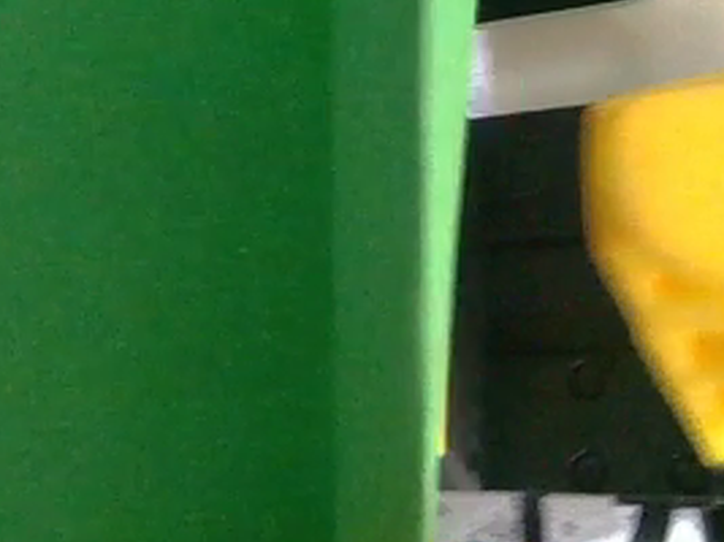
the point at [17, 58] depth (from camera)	104 millimeters.
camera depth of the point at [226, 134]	109 millimeters.
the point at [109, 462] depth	111 millimeters.
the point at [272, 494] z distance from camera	111 millimeters.
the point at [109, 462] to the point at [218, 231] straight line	26 millimeters.
